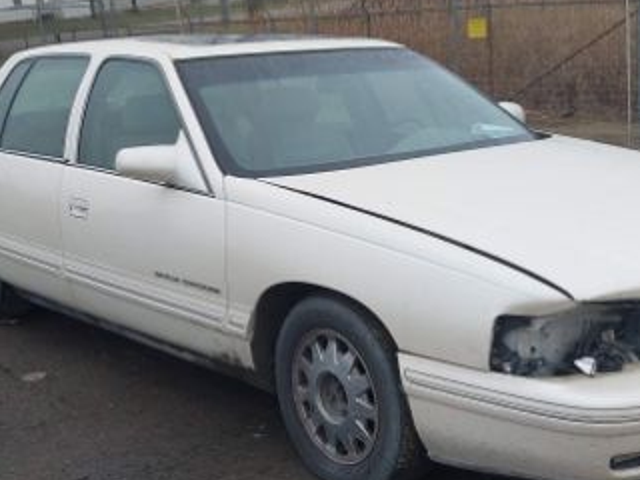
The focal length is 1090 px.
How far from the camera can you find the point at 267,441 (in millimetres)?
4311

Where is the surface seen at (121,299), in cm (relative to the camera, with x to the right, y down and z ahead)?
(-85, 25, 469)

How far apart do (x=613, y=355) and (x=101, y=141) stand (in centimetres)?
267

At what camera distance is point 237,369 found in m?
4.19

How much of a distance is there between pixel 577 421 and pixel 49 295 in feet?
10.3

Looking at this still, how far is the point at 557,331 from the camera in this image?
311 cm

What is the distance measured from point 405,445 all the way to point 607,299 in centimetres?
87

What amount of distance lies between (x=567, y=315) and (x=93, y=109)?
273 cm

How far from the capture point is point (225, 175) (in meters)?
4.12

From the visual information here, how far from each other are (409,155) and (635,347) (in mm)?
1525

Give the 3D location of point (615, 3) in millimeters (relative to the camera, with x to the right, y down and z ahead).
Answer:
(3685, -2946, 13780)

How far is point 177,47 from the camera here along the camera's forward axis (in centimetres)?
493

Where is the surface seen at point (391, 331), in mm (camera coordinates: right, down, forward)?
(223, 286, 3405)

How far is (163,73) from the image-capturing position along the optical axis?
4648 millimetres

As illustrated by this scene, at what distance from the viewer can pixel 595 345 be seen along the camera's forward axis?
3131 mm

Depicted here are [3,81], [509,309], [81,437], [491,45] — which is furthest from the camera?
[491,45]

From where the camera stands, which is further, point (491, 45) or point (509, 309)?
point (491, 45)

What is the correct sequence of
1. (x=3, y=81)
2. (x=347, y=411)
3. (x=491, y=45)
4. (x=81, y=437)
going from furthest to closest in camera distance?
(x=491, y=45)
(x=3, y=81)
(x=81, y=437)
(x=347, y=411)

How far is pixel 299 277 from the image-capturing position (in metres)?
3.72

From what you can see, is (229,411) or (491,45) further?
(491,45)

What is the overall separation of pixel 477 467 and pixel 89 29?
24.8 meters

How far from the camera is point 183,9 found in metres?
22.5
